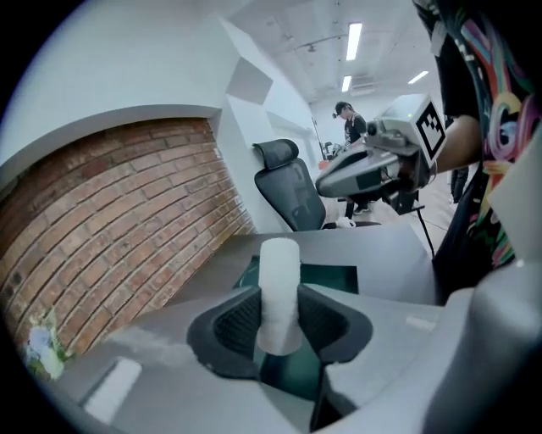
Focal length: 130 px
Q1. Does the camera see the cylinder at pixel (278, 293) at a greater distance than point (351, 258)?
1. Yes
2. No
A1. 2

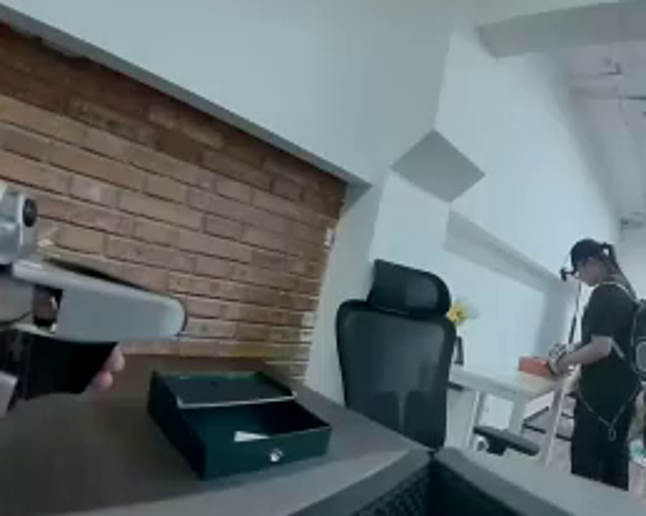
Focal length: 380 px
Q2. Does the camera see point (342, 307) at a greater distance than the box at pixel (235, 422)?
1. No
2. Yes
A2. 2

